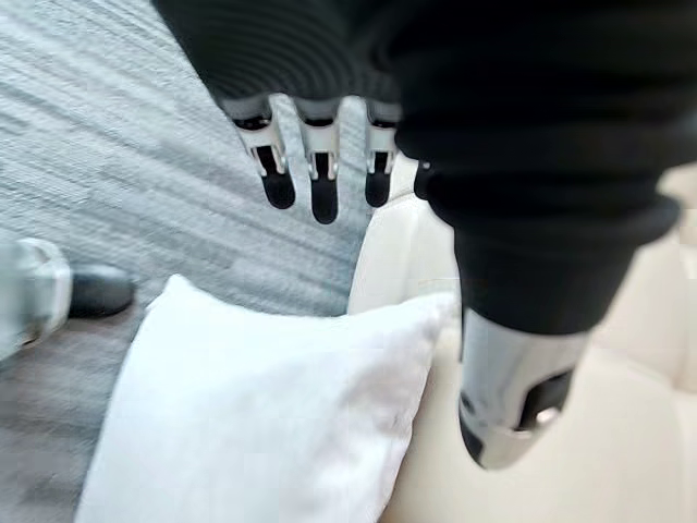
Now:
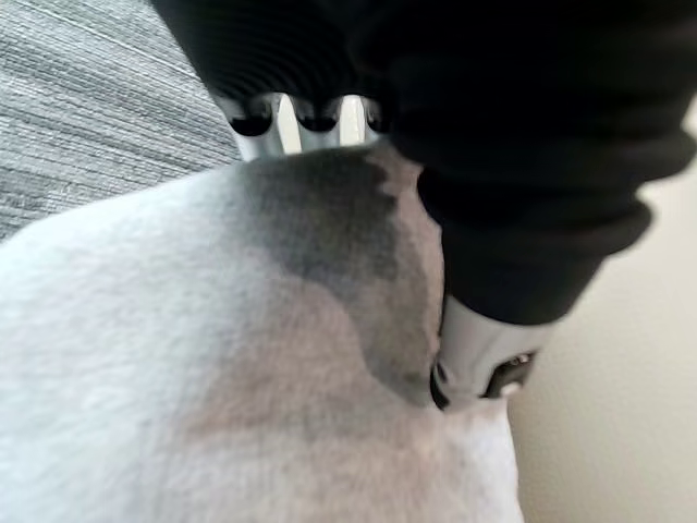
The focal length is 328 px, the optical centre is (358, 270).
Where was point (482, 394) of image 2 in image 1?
on the gripper
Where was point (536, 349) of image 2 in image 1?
on the gripper
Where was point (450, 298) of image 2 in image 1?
on the gripper
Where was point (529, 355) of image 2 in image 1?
on the gripper
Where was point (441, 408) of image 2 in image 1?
on the gripper
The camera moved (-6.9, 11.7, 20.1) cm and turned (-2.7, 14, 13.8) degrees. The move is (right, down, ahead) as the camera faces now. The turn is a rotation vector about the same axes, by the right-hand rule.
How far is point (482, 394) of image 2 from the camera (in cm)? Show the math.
Same point in image 1: it moves with the camera, so can't triangulate
Depth ≈ 8.7 cm
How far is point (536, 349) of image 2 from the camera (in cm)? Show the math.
Same point in image 1: it moves with the camera, so can't triangulate
Depth ≈ 7.2 cm
